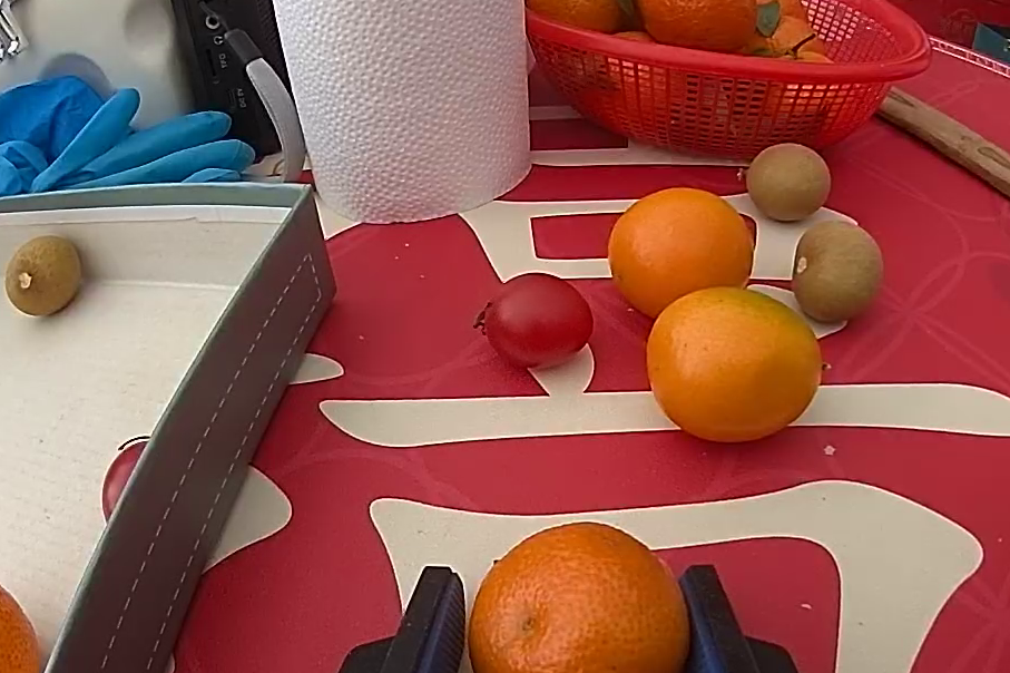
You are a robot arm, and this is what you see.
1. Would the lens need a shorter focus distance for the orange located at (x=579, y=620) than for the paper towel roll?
yes
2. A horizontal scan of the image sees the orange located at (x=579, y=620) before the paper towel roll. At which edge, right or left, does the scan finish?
left
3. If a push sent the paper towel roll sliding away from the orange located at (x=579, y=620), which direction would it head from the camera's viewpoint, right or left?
left
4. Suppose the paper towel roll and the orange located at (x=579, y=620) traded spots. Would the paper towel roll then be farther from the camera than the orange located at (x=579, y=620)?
no
